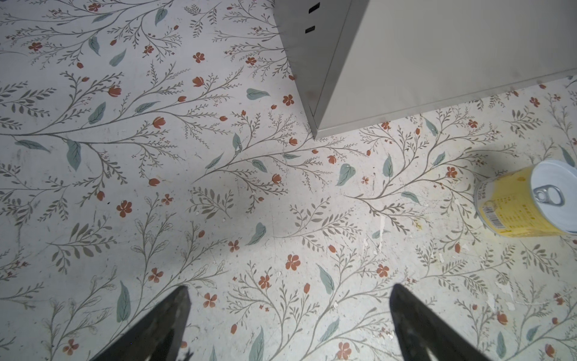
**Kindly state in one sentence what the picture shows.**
The picture shows a gripper's view of a floral-patterned surface with a yellow pull-tab can lying on its side and a large grey box-like object nearby.

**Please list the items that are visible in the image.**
A yellow can, a grey box-like object, a floral-patterned surface and two dark gripper fingers are visible.

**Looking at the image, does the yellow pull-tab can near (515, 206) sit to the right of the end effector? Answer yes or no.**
Yes.

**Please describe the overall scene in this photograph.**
The photograph looks down on a pale surface covered with a pattern of leafy branches and small reddish flowers. A large grey box-like object stands at the top, and a yellow can with a pull-tab lid lies on its side at the right. Two dark, blurred gripper fingers are visible along the bottom edge.

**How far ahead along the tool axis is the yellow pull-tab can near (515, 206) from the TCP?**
123 millimetres.

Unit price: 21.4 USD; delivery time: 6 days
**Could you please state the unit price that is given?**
The unit price given is 21.4 USD.

